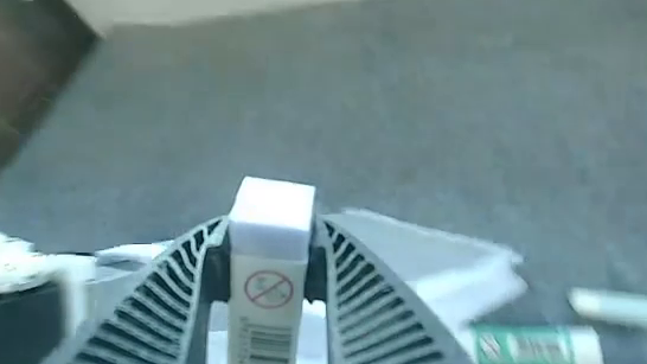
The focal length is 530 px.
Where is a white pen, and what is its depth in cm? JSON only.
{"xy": [617, 307], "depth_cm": 27.8}
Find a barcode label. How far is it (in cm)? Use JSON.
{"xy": [266, 357], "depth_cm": 13.4}
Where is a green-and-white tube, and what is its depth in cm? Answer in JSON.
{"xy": [536, 347], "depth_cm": 27.4}
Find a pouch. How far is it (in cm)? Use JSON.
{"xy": [427, 254], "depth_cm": 35.0}
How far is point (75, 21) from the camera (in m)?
0.81
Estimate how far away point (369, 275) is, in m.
0.11
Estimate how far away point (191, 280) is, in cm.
11.0
